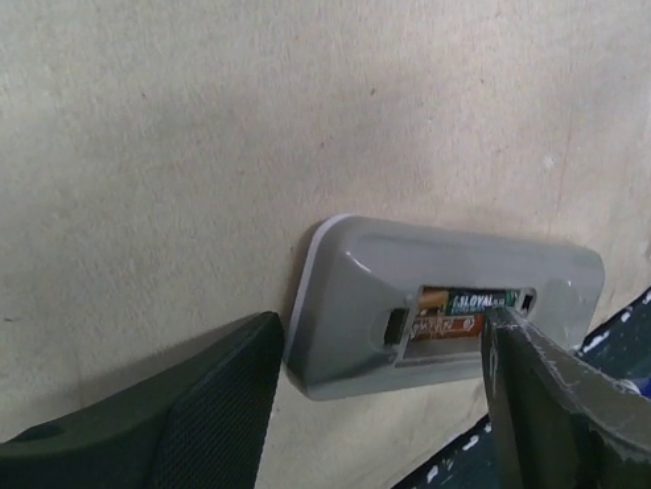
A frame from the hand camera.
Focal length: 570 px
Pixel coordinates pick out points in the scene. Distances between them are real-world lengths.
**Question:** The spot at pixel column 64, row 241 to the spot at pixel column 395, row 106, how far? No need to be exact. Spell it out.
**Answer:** Three inches.

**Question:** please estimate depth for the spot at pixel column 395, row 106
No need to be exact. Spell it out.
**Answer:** Six inches.

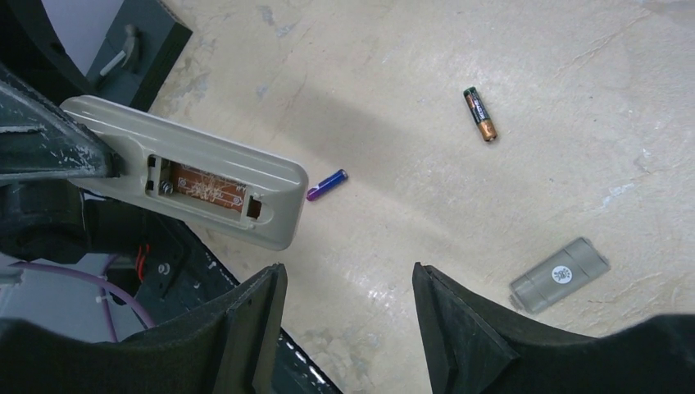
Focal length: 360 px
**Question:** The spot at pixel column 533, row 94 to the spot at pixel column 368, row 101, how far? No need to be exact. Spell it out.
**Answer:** Five inches.

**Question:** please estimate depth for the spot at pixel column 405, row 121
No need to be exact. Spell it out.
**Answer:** Twelve inches.

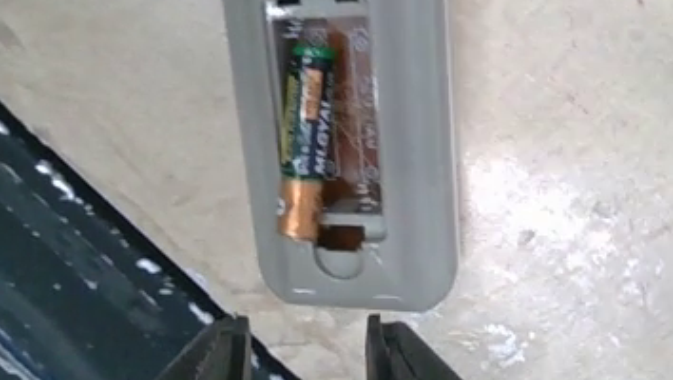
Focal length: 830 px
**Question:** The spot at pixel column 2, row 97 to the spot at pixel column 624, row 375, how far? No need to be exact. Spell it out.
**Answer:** Seven inches.

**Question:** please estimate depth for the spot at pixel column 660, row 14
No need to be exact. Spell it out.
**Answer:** Seven inches.

